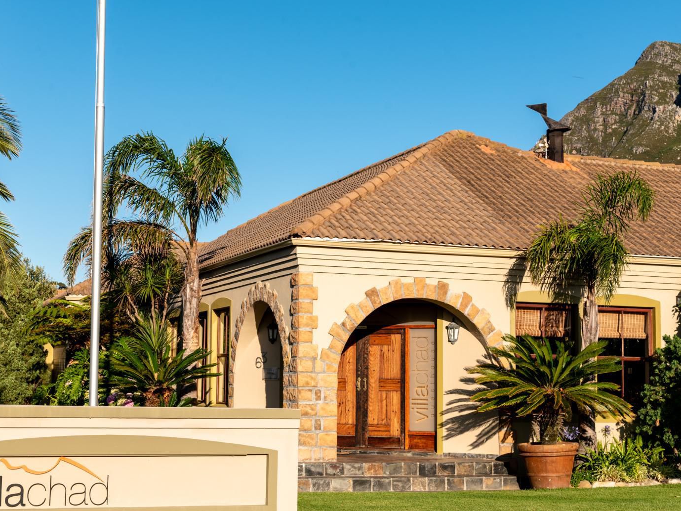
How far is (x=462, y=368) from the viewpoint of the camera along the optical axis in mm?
15302

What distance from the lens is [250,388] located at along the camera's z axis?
18.0 m

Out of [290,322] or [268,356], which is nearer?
[290,322]

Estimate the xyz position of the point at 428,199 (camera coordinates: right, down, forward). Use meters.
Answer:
(1.59, -1.01, 16.46)

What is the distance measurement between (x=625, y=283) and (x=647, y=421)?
2.43 metres

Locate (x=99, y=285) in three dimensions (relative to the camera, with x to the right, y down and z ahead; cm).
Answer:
(-296, 37, 1118)

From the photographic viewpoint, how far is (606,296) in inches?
608

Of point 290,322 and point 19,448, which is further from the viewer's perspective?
point 290,322

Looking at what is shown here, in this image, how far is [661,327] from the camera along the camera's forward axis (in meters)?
16.2

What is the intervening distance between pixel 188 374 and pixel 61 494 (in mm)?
6237

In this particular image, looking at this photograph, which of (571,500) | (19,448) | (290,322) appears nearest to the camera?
(19,448)

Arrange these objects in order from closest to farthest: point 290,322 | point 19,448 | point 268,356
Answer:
1. point 19,448
2. point 290,322
3. point 268,356

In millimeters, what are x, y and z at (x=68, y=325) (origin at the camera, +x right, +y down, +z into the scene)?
(-6993, 1810, 23456)

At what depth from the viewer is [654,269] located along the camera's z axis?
53.1 ft

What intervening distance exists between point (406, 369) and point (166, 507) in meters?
7.35

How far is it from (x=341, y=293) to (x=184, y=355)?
3.72 metres

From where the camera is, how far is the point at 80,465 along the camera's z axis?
9205 millimetres

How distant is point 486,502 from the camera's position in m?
12.1

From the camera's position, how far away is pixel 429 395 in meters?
15.8

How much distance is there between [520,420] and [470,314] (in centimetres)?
197

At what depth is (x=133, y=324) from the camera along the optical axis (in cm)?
2244

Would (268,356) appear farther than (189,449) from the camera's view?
Yes

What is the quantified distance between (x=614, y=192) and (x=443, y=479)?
5.40 meters
